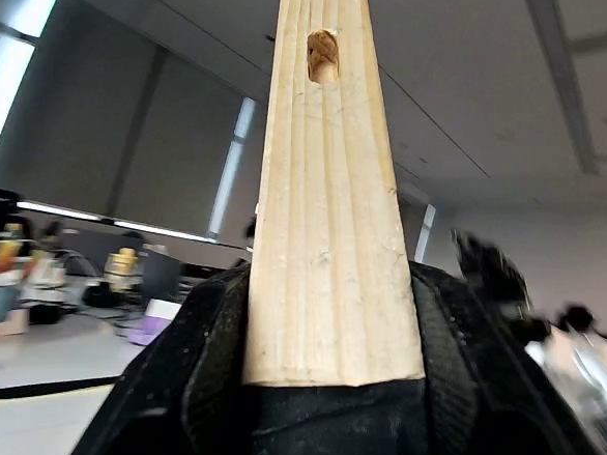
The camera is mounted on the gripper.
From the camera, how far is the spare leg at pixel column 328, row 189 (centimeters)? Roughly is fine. 9
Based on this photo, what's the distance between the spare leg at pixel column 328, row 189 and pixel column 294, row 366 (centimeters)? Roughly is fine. 5
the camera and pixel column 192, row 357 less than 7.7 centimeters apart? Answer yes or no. yes
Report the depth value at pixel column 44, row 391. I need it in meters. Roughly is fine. 0.54
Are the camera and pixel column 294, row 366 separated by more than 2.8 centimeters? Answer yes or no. yes
